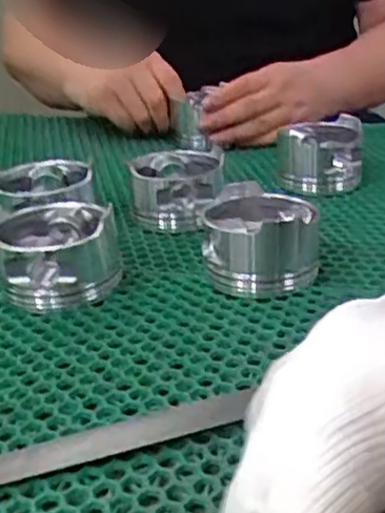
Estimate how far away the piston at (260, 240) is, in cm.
45.7
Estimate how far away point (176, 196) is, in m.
0.529
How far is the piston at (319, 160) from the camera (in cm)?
62.1
